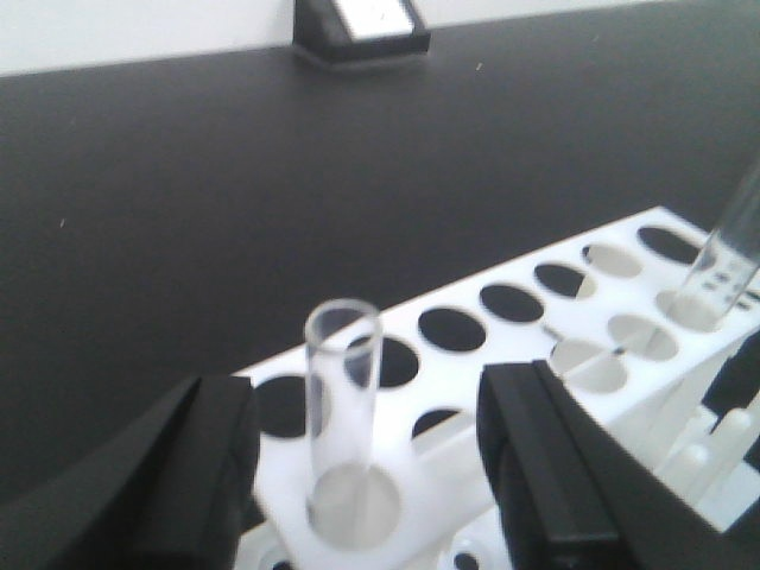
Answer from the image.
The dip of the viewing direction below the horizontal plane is 39°.
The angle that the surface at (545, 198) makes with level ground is 0°.
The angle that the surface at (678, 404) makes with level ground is 85°.
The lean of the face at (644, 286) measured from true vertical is 89°.
